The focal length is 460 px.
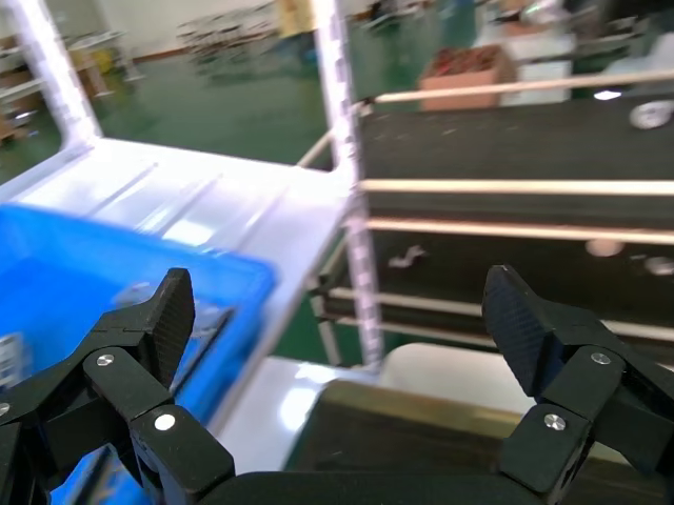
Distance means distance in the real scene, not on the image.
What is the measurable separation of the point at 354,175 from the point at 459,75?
1.151 metres

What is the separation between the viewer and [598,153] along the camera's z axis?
46.05 inches

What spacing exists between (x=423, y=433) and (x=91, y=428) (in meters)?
0.584

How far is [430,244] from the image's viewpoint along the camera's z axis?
5.113 ft

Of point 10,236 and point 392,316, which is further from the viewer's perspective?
point 392,316

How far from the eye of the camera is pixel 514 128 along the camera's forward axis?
1.339 metres

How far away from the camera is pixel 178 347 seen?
0.438ft

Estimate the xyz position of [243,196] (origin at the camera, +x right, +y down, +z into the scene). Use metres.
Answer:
(-0.135, -0.081, 0.654)

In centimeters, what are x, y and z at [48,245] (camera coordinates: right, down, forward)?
(-34.3, -0.8, 52.4)

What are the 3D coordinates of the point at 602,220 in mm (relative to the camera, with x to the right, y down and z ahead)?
(553, -67, 984)

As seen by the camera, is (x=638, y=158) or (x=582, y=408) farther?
(x=638, y=158)

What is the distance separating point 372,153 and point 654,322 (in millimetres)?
860

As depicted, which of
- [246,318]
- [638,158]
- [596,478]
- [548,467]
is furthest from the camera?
[638,158]

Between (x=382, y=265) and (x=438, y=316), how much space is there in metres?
0.255

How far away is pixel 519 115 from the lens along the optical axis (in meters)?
1.425

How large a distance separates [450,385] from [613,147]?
0.850 meters

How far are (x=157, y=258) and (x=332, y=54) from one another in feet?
0.975

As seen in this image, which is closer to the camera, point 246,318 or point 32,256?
point 246,318

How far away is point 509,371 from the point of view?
0.713m

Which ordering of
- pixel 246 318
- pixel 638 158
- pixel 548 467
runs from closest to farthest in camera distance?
pixel 548 467 → pixel 246 318 → pixel 638 158

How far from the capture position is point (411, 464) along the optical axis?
58.9cm

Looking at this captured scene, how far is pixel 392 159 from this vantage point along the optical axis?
127.2 centimetres

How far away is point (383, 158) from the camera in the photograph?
4.237 feet
